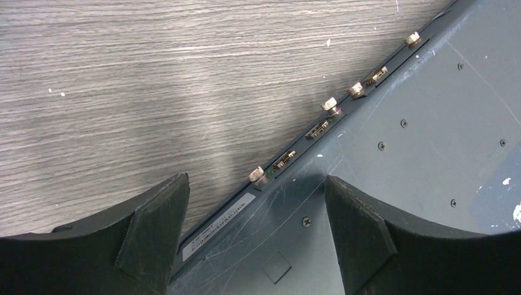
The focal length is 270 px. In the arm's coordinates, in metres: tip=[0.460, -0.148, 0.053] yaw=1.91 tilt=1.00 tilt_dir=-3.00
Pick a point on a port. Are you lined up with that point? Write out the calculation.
Port: pixel (286, 157)
Spot straight below the gripper: (253, 181)
Error right in the picture ≈ 0.021 m
Error up in the picture ≈ 0.015 m
Picture right, in the arm's axes = (cos(yaw), sin(yaw)) = (cos(1.91), sin(1.91)) = (-0.333, 0.943)
Picture up, in the arm's axes = (-sin(yaw), cos(yaw)) = (-0.943, -0.333)
Move = error right · picture right + error up · picture up = 0.021 · (-0.333, 0.943) + 0.015 · (-0.943, -0.333) = (-0.021, 0.015) m
Goal = tip + move = (0.460, -0.148) + (-0.021, 0.015) = (0.439, -0.133) m
Distance to move = √((-0.021)² + 0.015²) = 0.026 m
Lined up (within 0.02 m)? 0.026 ≥ 0.02, so no
